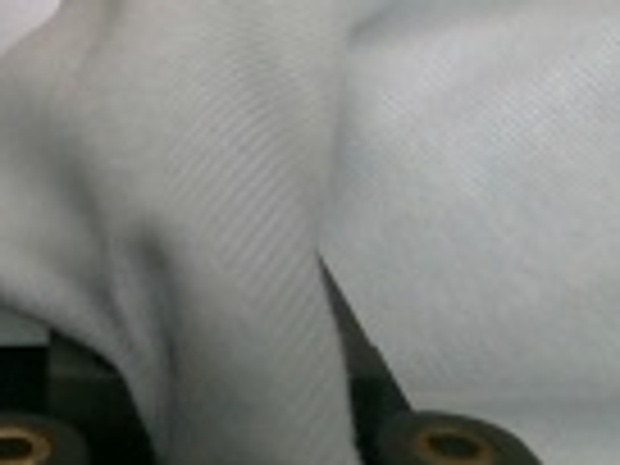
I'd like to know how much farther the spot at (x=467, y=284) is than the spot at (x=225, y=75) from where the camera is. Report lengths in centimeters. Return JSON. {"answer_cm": 6.1}
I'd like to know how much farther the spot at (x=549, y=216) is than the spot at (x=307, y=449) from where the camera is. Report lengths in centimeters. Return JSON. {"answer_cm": 8.1}
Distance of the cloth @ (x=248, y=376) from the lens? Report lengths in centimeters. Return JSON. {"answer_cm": 7.4}
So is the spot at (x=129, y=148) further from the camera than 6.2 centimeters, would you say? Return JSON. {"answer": true}
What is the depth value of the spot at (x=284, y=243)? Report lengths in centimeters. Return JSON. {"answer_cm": 7.9}
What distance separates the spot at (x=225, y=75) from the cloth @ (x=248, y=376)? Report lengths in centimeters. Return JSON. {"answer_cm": 2.7}
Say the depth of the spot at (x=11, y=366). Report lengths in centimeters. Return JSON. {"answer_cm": 8.7}
